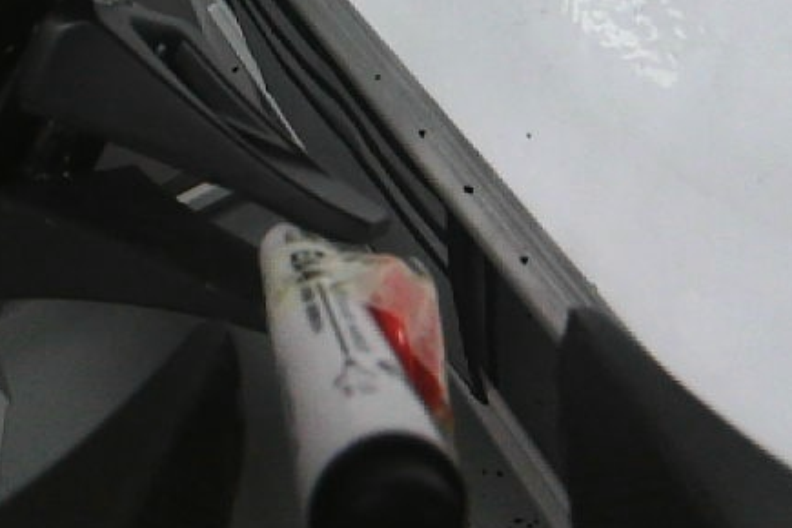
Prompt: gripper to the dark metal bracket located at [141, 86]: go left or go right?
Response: left

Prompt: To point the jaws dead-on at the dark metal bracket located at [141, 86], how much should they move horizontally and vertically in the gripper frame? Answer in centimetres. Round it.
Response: 5 centimetres left / 2 centimetres up

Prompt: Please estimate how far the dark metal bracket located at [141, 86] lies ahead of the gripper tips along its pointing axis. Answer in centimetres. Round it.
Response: approximately 6 centimetres

